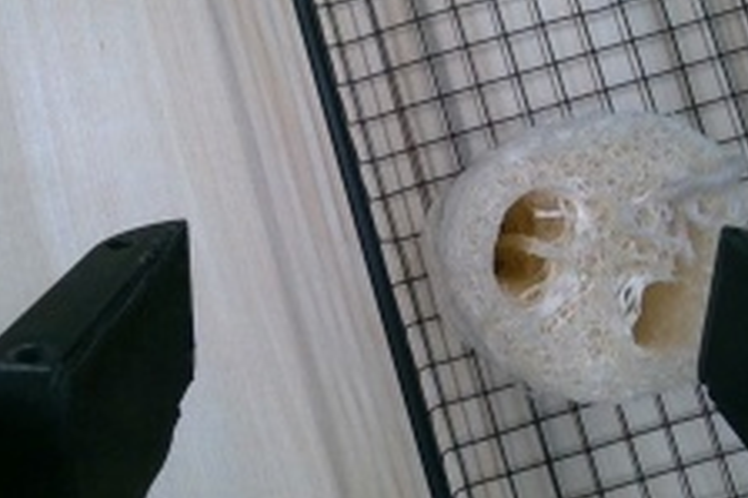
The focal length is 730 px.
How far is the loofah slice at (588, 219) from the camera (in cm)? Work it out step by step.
True size: about 5.9 cm
Edge pixels: (532, 387), (624, 112)
Size in the image = sqrt((624 - 532)^2 + (387 - 112)^2) = 290 px
Depth = focal length * true size / size in the image = 730 * 5.9 / 290 = 14.9 cm
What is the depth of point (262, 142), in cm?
23.3
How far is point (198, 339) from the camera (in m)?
0.228
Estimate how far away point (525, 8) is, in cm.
23.5
